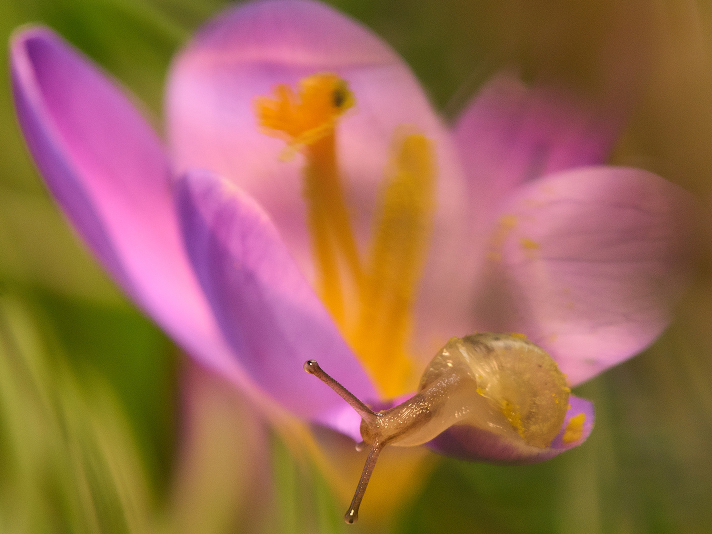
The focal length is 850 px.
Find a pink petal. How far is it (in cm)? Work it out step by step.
Location: (112, 183)
Edge pixels: (24, 30), (226, 373)
Size in the image = sqrt((226 - 24)**2 + (373 - 30)**2) = 398 px
Actual size ~ 2.8 cm
Depth = focal length * actual size / size in the image = 850 * 2.8 / 398 = 6.0 cm
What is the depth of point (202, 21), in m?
0.07
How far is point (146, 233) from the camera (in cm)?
6.1
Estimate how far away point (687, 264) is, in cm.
6.6
